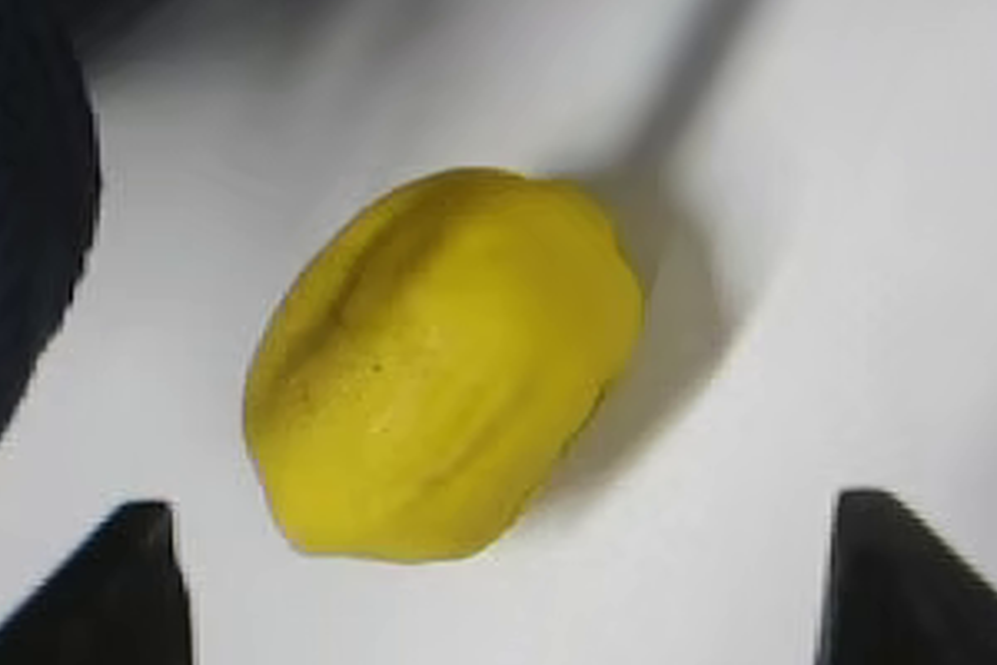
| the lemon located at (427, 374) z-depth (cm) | 22 |
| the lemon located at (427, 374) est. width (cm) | 5 |
